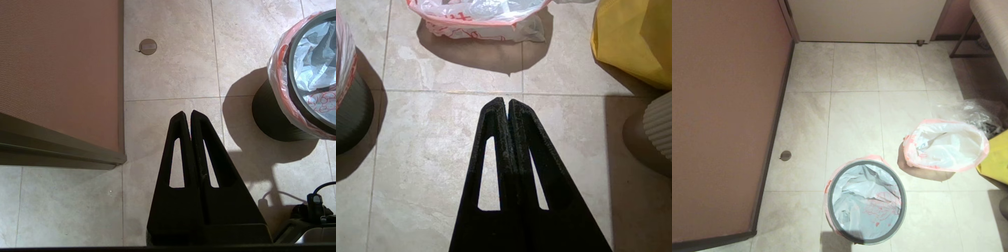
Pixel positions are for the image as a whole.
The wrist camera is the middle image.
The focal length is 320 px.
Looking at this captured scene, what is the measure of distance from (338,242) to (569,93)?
56.1cm

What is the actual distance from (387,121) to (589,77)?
0.45 meters

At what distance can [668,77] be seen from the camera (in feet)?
2.00

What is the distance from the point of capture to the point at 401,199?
2.101 ft

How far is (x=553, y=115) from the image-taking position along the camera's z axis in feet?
2.31

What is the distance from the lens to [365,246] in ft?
2.02

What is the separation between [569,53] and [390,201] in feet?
1.62

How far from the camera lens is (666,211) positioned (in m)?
0.70

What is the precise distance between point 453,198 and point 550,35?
1.357 feet

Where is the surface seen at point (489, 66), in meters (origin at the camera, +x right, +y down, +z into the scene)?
(-0.032, -0.131, 0.714)

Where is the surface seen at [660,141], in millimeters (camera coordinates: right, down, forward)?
(276, 27, 593)

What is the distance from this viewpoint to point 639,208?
693 millimetres

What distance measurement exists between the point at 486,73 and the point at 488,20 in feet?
0.60

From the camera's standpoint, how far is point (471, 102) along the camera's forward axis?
2.279 feet

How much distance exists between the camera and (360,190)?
0.64m

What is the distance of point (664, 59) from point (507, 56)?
0.31 metres

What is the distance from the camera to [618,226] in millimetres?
682

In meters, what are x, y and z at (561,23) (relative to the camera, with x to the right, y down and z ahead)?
(0.130, -0.231, 0.743)
